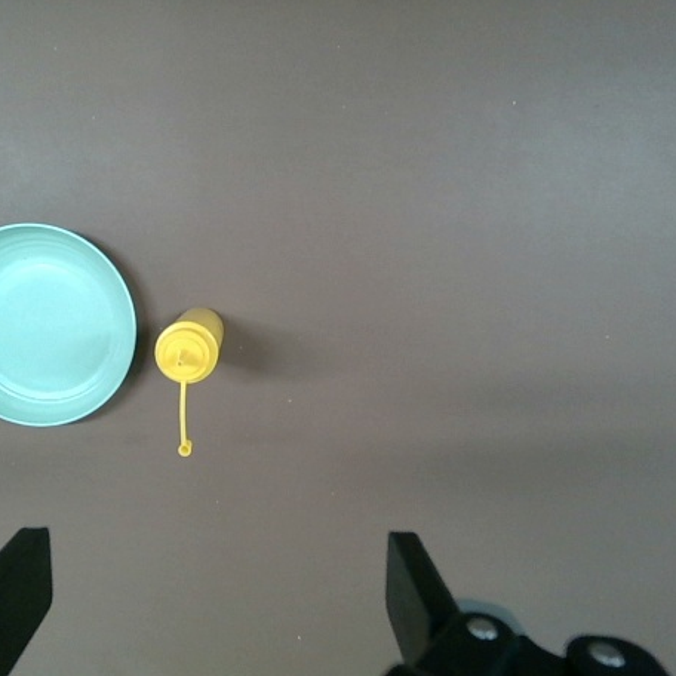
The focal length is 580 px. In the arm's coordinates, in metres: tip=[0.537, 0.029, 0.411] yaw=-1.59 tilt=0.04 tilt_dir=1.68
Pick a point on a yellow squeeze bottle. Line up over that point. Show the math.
Yellow squeeze bottle: at (190, 343)
Spot straight below the gripper: (262, 344)
Gap right in the picture ~ -0.048 m
Gap up in the picture ~ 0.023 m
Picture right, in the arm's axes = (cos(yaw), sin(yaw)) = (cos(-1.59), sin(-1.59)) = (-0.019, -1.000)
Picture up, in the arm's axes = (-sin(yaw), cos(yaw)) = (1.000, -0.019)
Move = gap right * picture right + gap up * picture up = -0.048 * (-0.019, -1.000) + 0.023 * (1.000, -0.019) = (0.024, 0.048) m
New position = tip + move = (0.537, 0.029) + (0.024, 0.048) = (0.561, 0.077) m
Length of the move = sqrt(0.024**2 + 0.048**2) = 0.054 m
Lined up before the move (within 0.02 m)? 0.054 >= 0.02, so no
